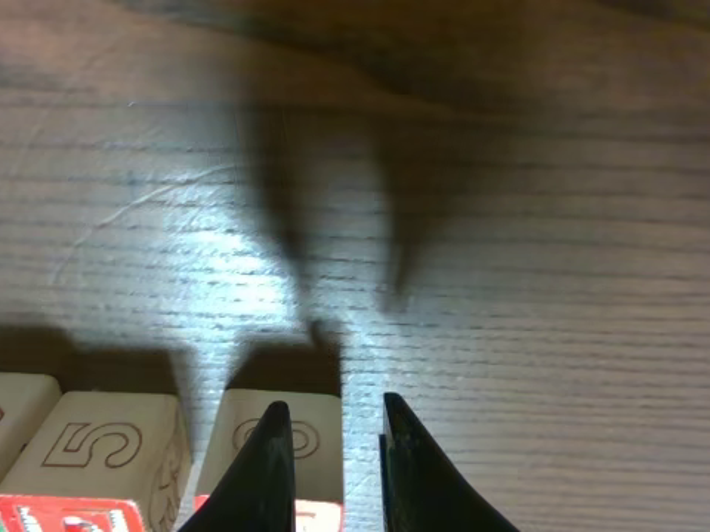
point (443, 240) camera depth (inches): 4.0
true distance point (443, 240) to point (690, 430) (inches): 3.5
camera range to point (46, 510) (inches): 3.7
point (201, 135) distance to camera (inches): 3.5
